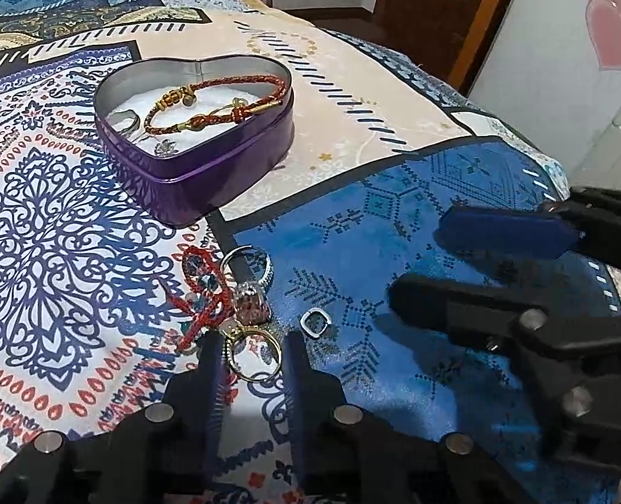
what is distance of the spot at pixel column 89, row 287 to the camera
Use millimetres. No need to be exact. Answer in a sentence.

I'd say 117 millimeters.

Let me check the distance from the spot at pixel column 377, row 232 to the spot at pixel column 89, row 287. Use millimetres. No need to be exact. Tell me briefly.

Around 118 millimeters, point to point.

Need depth of the spot at pixel column 242, row 103 from the camera. Use millimetres. No need to be exact. Tell me briefly.

About 168 millimeters.

What's the depth of the spot at pixel column 377, row 232 in this frame? Use millimetres. No need to be exact. Tell me briefly.

Maybe 156 millimeters.

What's the depth to the spot at pixel column 46, row 294? Use millimetres. No need to be exact. Answer in a sentence.

The depth is 108 millimeters.

The spot at pixel column 70, row 464 further away than the spot at pixel column 537, row 68? Write 1 for yes and 0 for no.

0

